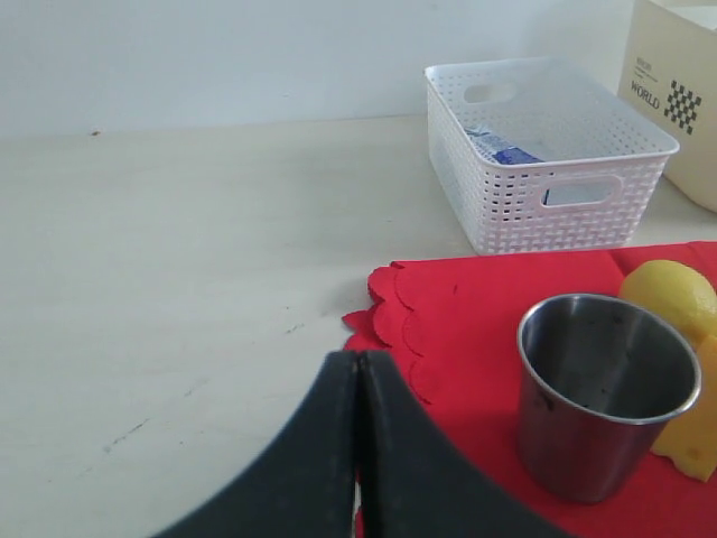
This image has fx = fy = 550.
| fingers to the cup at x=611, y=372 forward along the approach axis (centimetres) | 15 |
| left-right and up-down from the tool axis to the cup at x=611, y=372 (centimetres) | 13 to the right, 9 down |
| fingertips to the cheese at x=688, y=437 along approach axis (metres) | 0.13 |
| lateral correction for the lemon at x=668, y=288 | right |
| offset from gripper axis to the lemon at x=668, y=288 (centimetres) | 18 to the right, 7 down |
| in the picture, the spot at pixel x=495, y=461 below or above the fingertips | below |
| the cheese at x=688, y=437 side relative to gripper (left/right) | right |
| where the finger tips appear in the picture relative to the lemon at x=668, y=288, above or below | below |
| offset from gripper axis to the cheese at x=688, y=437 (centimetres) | 17 to the right, 12 down |
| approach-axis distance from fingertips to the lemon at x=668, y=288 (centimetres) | 20 |
